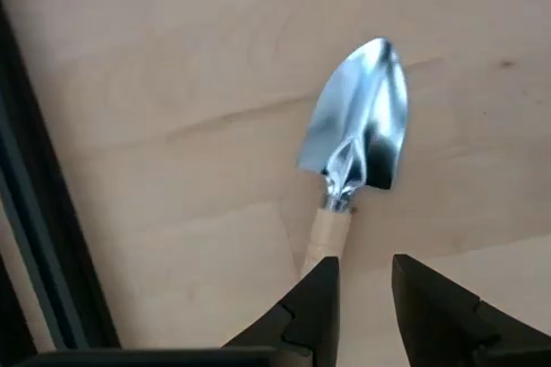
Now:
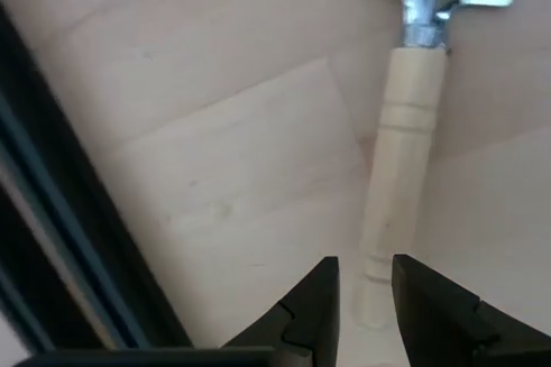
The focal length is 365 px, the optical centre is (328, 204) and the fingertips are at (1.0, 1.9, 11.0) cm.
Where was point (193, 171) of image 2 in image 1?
[168, 262]
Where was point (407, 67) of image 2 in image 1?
[325, 223]
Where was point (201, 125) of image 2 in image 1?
[179, 232]
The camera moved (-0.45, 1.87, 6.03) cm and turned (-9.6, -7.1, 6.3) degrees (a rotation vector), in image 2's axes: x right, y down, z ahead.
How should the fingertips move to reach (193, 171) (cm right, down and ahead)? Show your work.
Same point in image 1: (168, 262)
Lens distortion: small
Without the rotation = (168, 262) rotated by (9.6, 7.1, -6.3) degrees = (225, 213)
Shift in y = 213 - 171 = 42 px
Pixels from centre = 213 - 204 = 9 px
Depth = (focal length * move down - pixels from centre * move ahead) / shift = (365 * 1.87 - 9 * 6.03) / 42 = (682.55 - 54.27) / 42 = 628.28 / 42 = 15.0 cm
Right of the camera = (x - centre x) * depth / focal length = (193 - 328) * 15.0 / 365 = -5.5 cm
Down from the camera = (y - centre y) * depth / focal length = (171 - 204) * 15.0 / 365 = -1.4 cm
From the fingertips = (right, down, depth) - fingertips = (-5.5, -1.4, 15.0) - (1.0, 1.9, 11.0) = (-6.5, -3.3, 4.0) cm
If I closed now, would that point be between the fingertips? no
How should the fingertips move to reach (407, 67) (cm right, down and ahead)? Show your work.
Same point in image 1: (325, 223)
Lens distortion: small
Without the rotation = (325, 223) rotated by (9.6, 7.1, -6.3) degrees = (369, 159)
Shift in y = 159 - 67 = 92 px
Pixels from centre = 159 - 204 = -45 px
Depth = (focal length * move down - pixels from centre * move ahead) / shift = (365 * 1.87 - (-45) * 6.03) / 92 = (682.55 - (-271.35)) / 92 = 953.9 / 92 = 10.4 cm
Right of the camera = (x - centre x) * depth / focal length = (407 - 328) * 10.4 / 365 = 2.3 cm
Down from the camera = (y - centre y) * depth / focal length = (67 - 204) * 10.4 / 365 = -3.9 cm
From the fingertips = (right, down, depth) - fingertips = (2.3, -3.9, 10.4) - (1.0, 1.9, 11.0) = (1.3, -5.8, -0.6) cm
If I closed now, would that point be between the fingertips? no
